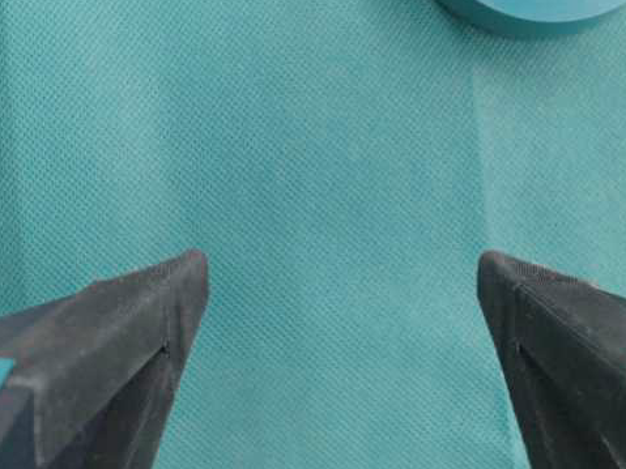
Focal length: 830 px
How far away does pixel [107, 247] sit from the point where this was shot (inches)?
Roughly 8.6 inches

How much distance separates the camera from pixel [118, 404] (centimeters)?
Roughly 13.7 centimeters

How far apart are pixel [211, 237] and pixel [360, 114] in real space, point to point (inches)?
Roughly 2.0 inches

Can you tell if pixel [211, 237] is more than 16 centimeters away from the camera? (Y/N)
Y

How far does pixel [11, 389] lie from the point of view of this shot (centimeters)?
Roughly 9.4 centimeters

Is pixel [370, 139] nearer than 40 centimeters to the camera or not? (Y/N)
Y

